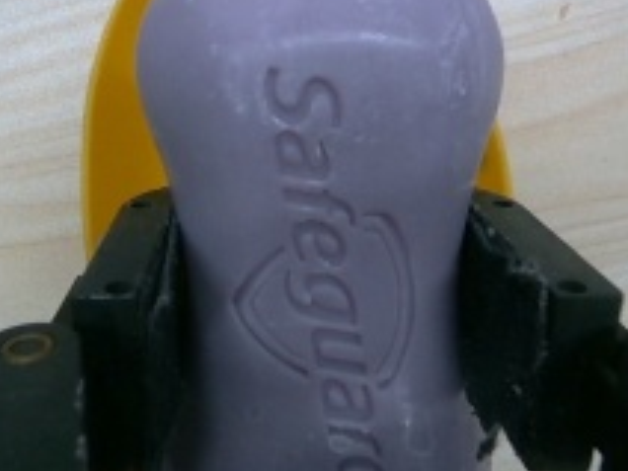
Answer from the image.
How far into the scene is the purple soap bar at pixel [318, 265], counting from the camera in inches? 3.1 inches
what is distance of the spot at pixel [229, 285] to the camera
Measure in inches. 3.2 inches
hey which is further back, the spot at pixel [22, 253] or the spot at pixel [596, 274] The spot at pixel [22, 253]
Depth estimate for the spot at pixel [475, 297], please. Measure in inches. 3.4 inches
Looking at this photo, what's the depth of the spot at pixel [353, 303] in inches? 3.1 inches
